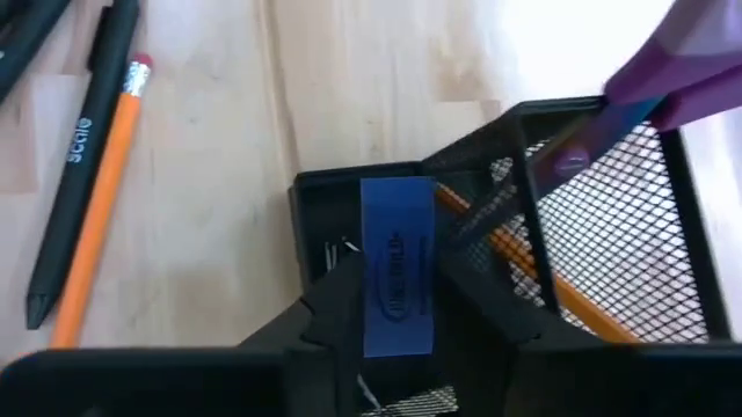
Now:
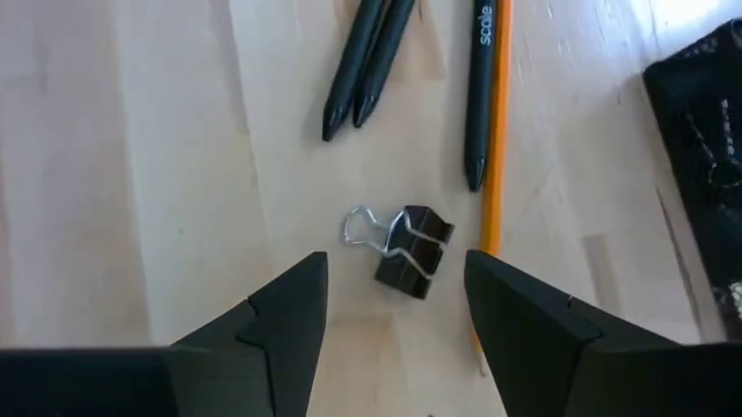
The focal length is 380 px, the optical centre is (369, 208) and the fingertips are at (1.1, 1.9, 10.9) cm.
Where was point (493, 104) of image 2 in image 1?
[77, 234]
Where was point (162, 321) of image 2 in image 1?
out of view
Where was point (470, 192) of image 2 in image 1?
[29, 330]
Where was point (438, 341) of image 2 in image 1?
out of view
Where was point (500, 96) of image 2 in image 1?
[86, 224]
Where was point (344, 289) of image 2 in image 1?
out of view
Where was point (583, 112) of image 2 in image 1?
[211, 233]
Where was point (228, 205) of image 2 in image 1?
out of view
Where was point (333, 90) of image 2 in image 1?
out of view
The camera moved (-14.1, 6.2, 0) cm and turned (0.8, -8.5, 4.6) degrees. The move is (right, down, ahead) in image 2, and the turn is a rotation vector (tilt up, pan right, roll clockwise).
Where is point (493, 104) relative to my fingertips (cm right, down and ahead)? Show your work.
In image 1: (77, 234)
Lens distortion: small
Without the rotation = (77, 234) rotated by (-0.8, 8.5, -4.6) degrees = (160, 256)
Shift in x = 160 - 493 = -333 px
Pixels from centre = 160 - 369 = -209 px
Depth = (focal length * move right - pixels from centre * move ahead) / shift = (380 * (-14.1) - (-209) * 0) / (-333) = (-5358 - 0) / (-333) = -5358 / (-333) = 16.1 cm
Right of the camera = (x - centre x) * depth / focal length = (493 - 369) * 16.1 / 380 = 5.3 cm
Down from the camera = (y - centre y) * depth / focal length = (104 - 208) * 16.1 / 380 = -4.4 cm
From the fingertips = (right, down, depth) - fingertips = (5.3, -4.4, 16.1) - (1.1, 1.9, 10.9) = (4.2, -6.3, 5.2) cm
Between the fingers? no
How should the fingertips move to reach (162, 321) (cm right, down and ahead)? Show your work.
In image 1: out of view, so can't triangulate
Estimated depth ~ 13.8 cm
Right of the camera = (x - centre x) * depth / focal length = (162 - 369) * 13.8 / 380 = -7.5 cm
Down from the camera = (y - centre y) * depth / focal length = (321 - 208) * 13.8 / 380 = 4.1 cm
From the fingertips = (right, down, depth) - fingertips = (-7.5, 4.1, 13.8) - (1.1, 1.9, 10.9) = (-8.6, 2.2, 2.9) cm
Between the fingers? no
